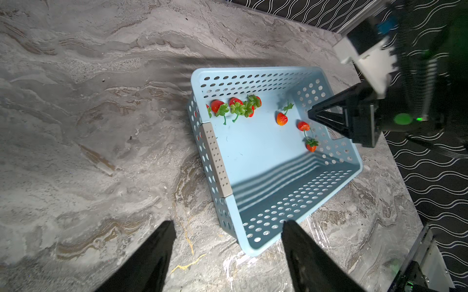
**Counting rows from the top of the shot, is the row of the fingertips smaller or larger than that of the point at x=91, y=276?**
smaller

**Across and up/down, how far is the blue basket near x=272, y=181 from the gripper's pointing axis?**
3 inches right and 5 inches down

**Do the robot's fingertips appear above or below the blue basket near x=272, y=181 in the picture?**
below

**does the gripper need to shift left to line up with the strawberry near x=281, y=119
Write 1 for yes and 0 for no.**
0

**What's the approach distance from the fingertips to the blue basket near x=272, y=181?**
7 inches

